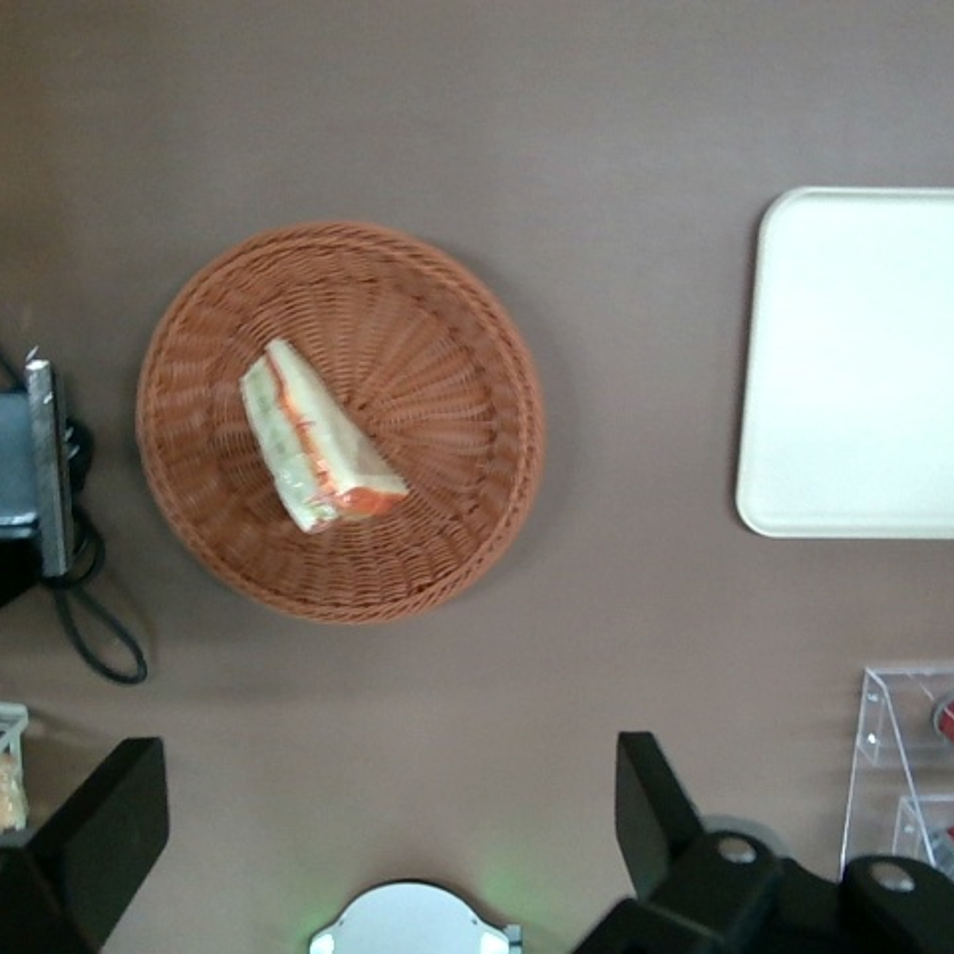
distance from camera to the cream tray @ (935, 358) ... 59.3 centimetres
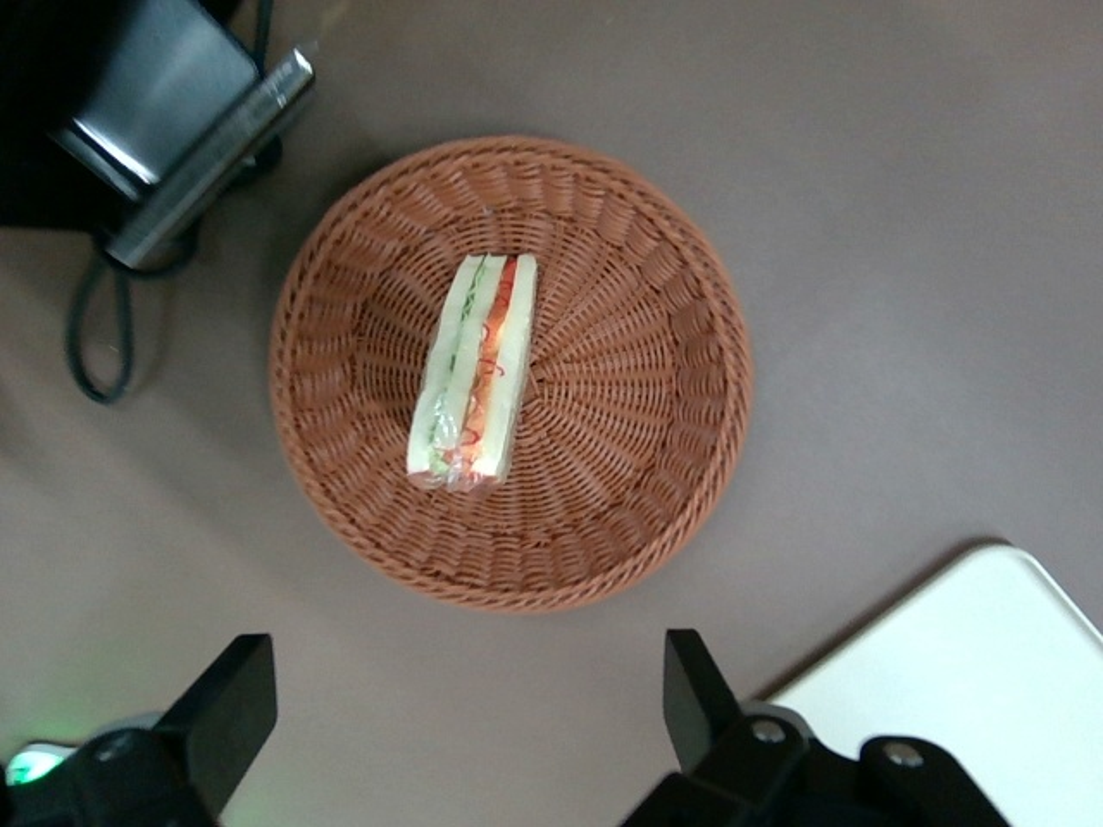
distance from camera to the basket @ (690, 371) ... 42.6 centimetres
